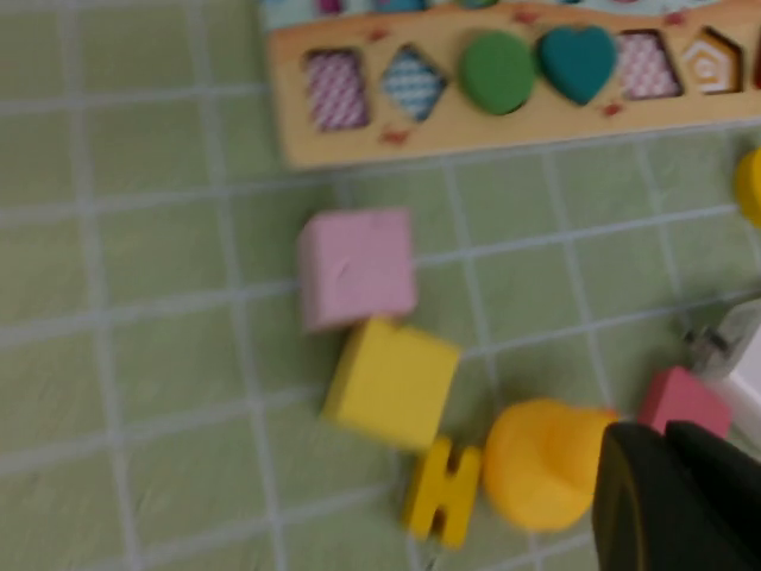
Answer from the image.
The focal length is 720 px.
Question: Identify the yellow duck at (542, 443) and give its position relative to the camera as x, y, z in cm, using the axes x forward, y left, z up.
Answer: 27.5, -6.0, -5.7

